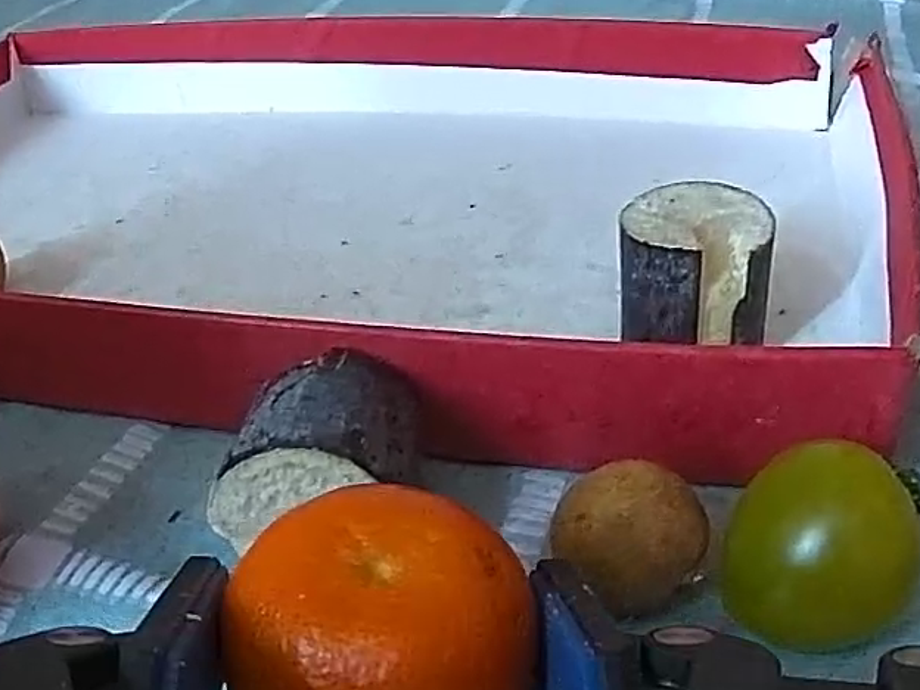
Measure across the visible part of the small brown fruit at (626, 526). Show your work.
Actual size ~ 2.6 cm
Endpoints: (578, 480), (686, 585)
Size in the image = sqrt((686 - 578)**2 + (585 - 480)**2) = 151 px
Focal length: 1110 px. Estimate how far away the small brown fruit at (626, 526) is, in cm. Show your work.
Depth = focal length * actual size / size in the image = 1110 * 2.6 / 151 = 19.1 cm
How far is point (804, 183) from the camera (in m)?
0.312
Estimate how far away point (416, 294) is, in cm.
28.3
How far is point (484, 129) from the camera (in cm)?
36.1
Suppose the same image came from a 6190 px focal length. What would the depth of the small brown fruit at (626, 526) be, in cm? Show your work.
Depth = focal length * actual size / size in the image = 6190 * 2.6 / 151 = 106.6 cm
